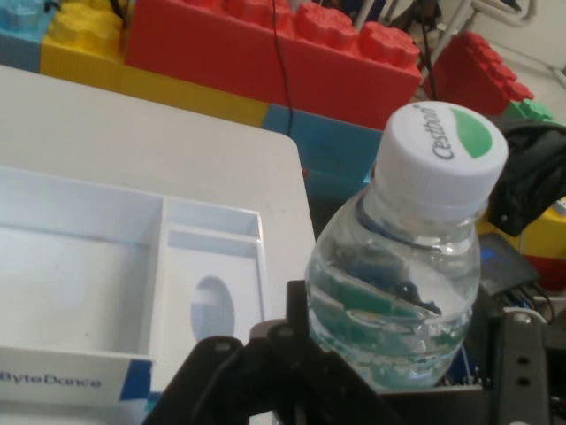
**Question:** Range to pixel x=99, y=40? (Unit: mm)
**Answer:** 1035

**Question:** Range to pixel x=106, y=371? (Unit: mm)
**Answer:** 424

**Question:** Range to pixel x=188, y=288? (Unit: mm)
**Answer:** 489

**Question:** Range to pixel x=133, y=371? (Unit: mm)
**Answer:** 428

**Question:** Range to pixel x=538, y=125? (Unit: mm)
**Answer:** 1454

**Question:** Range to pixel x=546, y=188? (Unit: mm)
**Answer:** 1413

